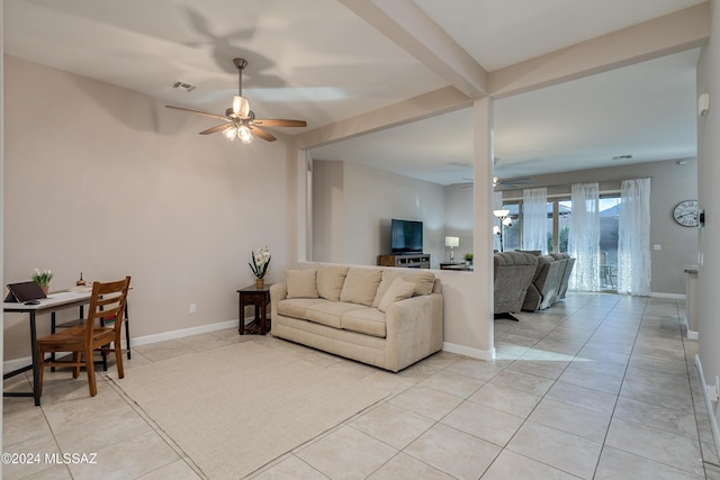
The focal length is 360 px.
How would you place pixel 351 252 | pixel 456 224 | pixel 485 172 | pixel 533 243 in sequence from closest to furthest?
pixel 485 172 → pixel 351 252 → pixel 533 243 → pixel 456 224

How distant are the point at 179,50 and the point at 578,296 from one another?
8.26m

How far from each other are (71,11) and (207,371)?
10.2 feet

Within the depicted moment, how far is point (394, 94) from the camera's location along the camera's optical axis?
418 centimetres

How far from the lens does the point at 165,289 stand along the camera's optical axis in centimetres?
435

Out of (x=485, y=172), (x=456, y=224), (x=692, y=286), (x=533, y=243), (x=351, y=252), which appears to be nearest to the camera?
(x=485, y=172)

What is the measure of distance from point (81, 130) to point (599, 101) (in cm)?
580

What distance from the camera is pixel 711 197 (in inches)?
97.6

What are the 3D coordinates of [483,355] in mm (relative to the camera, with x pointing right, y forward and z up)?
(1259, 3680, -1184)

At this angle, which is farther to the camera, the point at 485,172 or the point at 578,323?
the point at 578,323

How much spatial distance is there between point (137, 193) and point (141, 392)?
7.45 feet

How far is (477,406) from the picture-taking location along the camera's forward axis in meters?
2.68

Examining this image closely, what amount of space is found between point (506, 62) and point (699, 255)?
2470mm

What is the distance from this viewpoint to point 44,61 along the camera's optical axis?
11.3 ft

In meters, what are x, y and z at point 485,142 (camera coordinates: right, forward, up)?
(1.27, 3.65, 0.99)

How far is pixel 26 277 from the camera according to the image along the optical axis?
3418mm

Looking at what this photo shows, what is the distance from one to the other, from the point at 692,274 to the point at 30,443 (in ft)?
21.8

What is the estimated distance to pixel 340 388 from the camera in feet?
9.87

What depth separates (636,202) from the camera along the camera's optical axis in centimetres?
766

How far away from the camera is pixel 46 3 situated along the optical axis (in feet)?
8.62

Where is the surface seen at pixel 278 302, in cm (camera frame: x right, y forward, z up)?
(-100, 443, -78)

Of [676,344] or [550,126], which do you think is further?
[550,126]
